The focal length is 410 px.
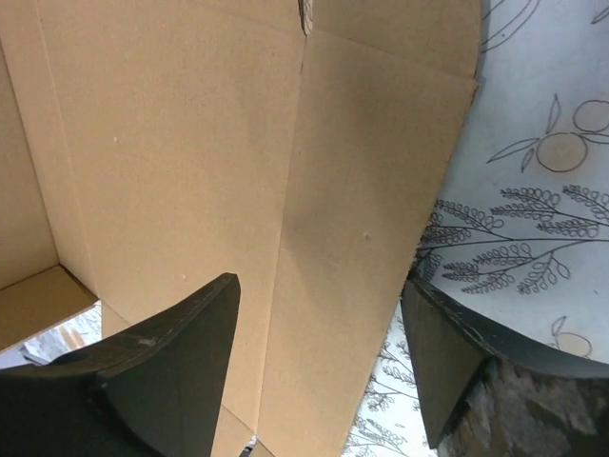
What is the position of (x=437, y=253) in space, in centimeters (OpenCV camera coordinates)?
(4.5, 0.9, 13.8)

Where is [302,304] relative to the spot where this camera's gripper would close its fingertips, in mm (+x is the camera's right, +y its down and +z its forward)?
(-7, 15, 41)

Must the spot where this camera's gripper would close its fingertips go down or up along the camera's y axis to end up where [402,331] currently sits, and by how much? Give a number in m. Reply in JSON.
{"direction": "down", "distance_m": 0.021}

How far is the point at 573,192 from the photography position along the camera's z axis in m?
0.105

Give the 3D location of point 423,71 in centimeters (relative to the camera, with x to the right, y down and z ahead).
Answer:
(3.4, -4.5, 11.7)

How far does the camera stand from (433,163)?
0.412 feet

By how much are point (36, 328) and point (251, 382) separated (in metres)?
0.190

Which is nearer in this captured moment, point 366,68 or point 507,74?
point 507,74

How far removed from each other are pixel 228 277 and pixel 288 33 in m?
0.084

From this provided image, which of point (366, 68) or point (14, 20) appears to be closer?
point (366, 68)

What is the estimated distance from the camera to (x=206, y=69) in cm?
16.9

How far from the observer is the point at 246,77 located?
0.514 ft

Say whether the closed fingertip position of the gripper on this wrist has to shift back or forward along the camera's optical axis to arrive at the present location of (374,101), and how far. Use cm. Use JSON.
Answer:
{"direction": "back", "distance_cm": 2.0}

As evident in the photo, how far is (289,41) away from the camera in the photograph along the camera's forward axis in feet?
0.457

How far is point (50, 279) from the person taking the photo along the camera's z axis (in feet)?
1.188

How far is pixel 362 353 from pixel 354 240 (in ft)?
0.183

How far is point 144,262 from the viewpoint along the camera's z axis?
0.898 feet

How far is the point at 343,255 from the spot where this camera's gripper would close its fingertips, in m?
0.019

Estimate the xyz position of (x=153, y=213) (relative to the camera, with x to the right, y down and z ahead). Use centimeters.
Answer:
(-8.7, -0.8, 24.1)

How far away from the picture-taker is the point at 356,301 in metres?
0.169

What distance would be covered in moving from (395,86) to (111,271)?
0.881ft

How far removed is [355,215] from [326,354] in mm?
78

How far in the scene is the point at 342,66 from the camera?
0.430 ft

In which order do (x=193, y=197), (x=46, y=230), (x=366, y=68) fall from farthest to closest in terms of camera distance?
(x=46, y=230) → (x=193, y=197) → (x=366, y=68)

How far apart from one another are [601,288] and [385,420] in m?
0.117

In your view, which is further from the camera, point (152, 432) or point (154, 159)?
point (154, 159)

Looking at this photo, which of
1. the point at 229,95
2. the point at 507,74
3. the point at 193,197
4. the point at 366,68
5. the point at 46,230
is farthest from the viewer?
the point at 46,230
